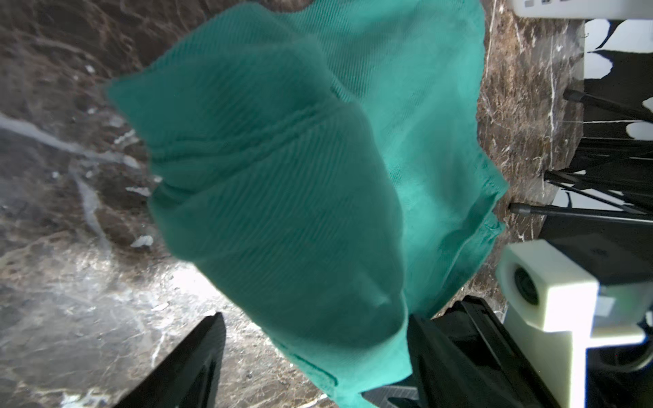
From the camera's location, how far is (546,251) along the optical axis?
0.345 feet

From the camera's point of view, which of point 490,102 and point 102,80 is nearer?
point 102,80

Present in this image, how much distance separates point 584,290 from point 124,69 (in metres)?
0.201

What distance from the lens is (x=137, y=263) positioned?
4.26 inches

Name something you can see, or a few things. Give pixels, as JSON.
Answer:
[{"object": "pants", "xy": [282, 197]}]

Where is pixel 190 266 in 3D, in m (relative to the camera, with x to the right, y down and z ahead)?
(-0.070, 0.034, 0.122)

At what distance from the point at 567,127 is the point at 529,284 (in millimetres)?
603

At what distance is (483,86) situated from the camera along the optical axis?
24.9 centimetres

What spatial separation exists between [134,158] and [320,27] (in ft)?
0.348

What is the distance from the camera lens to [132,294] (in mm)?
110

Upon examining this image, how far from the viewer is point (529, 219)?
47.6cm

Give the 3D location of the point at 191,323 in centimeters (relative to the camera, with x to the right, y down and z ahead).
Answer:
(-7.3, 6.6, 12.9)

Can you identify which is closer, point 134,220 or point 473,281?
point 134,220

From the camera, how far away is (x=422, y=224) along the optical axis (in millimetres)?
205

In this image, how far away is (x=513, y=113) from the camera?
31.1cm

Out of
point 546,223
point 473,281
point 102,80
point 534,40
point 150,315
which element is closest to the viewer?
point 102,80

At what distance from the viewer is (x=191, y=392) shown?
0.077 meters

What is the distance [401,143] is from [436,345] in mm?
119
